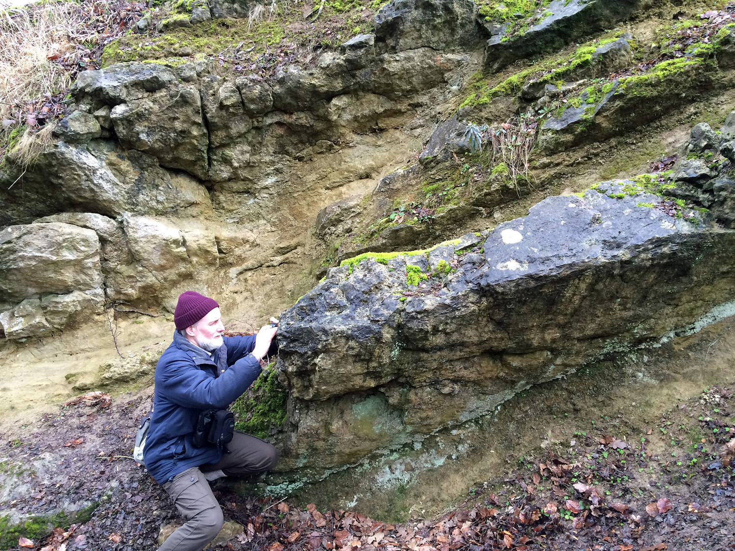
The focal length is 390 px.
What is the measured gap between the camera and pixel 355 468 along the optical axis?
14.8ft

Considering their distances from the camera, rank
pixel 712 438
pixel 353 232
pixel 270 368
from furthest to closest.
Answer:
pixel 353 232, pixel 270 368, pixel 712 438

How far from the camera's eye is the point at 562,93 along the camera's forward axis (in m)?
5.44

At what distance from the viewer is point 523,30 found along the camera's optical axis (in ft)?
21.3

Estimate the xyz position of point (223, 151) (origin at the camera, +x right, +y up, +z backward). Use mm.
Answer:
(-2706, 2332, -7391)

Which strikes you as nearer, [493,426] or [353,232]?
[493,426]

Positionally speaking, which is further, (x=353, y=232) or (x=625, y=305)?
(x=353, y=232)

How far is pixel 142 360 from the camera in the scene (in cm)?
660

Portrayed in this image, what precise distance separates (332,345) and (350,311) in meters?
0.37

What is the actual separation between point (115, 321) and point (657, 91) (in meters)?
8.86

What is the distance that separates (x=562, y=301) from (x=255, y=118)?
244 inches

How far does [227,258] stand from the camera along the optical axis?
25.1 ft

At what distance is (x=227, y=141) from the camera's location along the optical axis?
7336 mm

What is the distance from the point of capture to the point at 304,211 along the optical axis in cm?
773

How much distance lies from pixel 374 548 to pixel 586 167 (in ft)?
16.8

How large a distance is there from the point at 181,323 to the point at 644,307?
4.54m

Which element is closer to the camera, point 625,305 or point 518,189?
point 625,305

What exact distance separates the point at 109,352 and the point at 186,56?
5.67 m

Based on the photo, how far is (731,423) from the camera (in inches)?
142

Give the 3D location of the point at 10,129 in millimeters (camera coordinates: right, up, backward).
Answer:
(-6695, 2738, -7367)

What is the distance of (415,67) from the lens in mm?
7203

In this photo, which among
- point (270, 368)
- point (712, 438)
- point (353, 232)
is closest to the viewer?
point (712, 438)

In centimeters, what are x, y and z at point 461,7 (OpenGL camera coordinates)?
(165, 473, -693)
